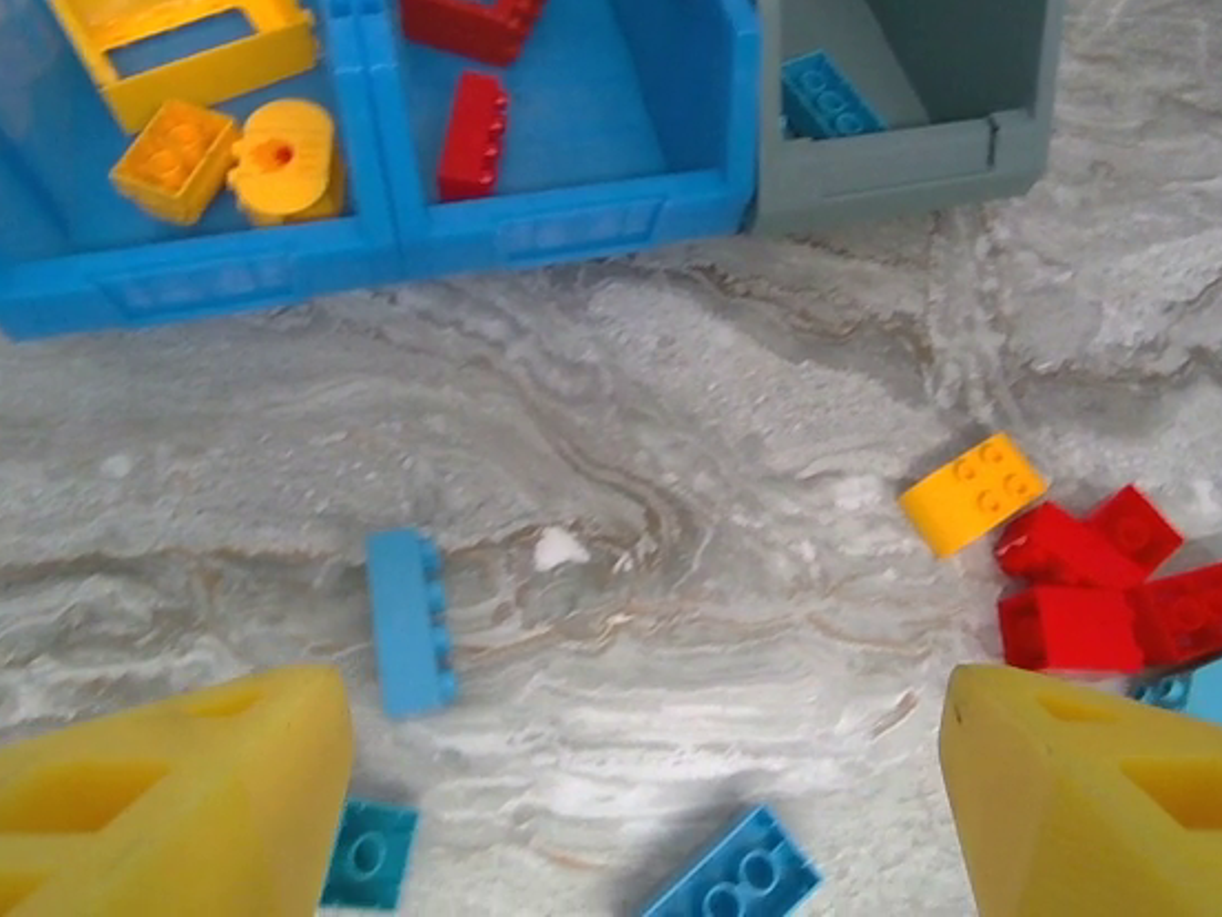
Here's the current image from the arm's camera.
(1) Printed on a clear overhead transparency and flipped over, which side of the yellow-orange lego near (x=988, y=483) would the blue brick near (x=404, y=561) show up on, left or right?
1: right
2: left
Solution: 1
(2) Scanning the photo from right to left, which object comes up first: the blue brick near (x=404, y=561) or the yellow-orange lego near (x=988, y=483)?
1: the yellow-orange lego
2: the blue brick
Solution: 1
